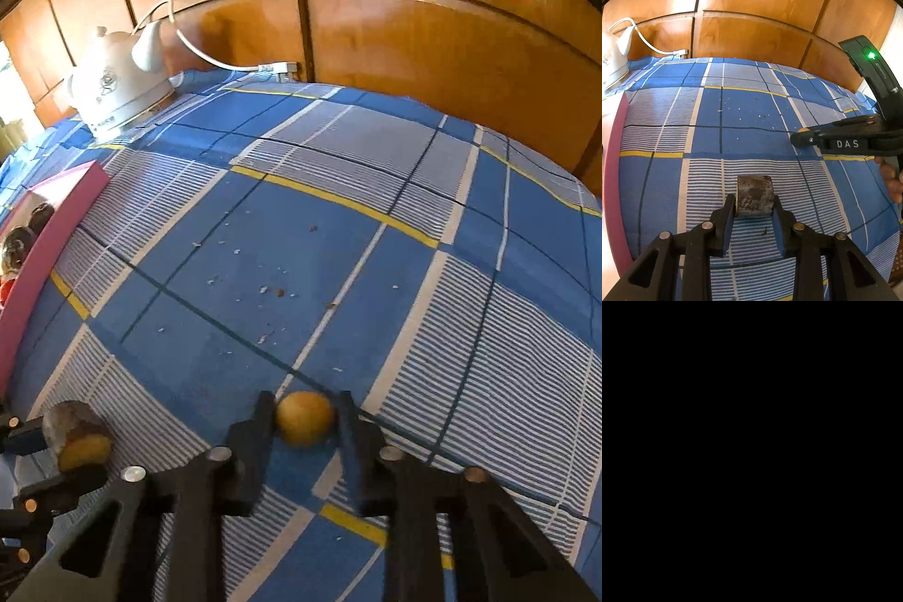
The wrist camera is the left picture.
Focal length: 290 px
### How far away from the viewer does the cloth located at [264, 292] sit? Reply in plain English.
The scene depth at the cloth located at [264, 292] is 15.1 cm.

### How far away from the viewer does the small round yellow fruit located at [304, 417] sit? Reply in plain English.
The scene depth at the small round yellow fruit located at [304, 417] is 10.0 cm.

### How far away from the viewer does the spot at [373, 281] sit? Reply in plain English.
The scene depth at the spot at [373, 281] is 14.9 cm.

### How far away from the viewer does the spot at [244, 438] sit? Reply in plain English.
The scene depth at the spot at [244, 438] is 8.3 cm.

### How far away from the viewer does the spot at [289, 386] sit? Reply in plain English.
The scene depth at the spot at [289, 386] is 12.7 cm.

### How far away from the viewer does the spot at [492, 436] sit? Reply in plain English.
The scene depth at the spot at [492, 436] is 10.3 cm.

